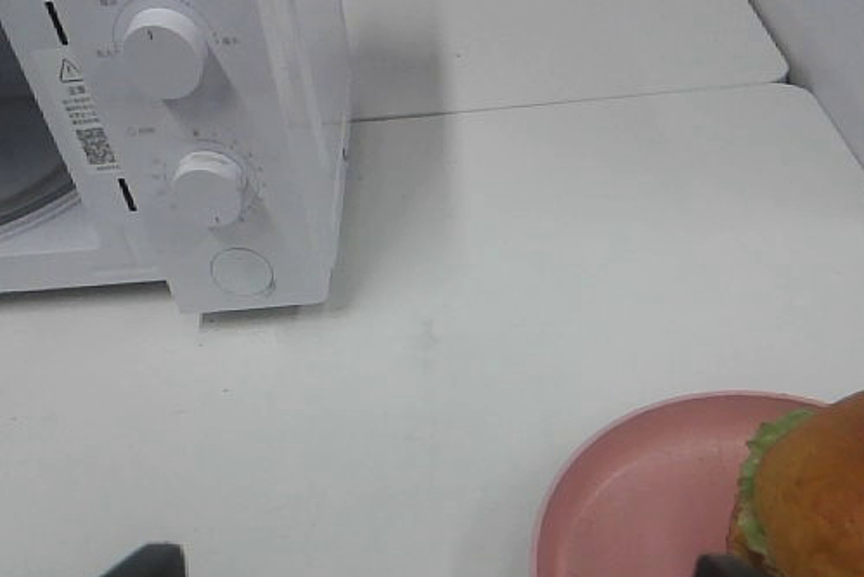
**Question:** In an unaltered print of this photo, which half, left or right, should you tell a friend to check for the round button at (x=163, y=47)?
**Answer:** left

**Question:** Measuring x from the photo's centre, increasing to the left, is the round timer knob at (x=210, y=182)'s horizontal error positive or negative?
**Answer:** positive

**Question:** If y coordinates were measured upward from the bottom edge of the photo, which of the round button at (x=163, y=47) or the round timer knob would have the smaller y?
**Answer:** the round timer knob

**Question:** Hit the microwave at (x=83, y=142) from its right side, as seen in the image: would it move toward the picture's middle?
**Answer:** no

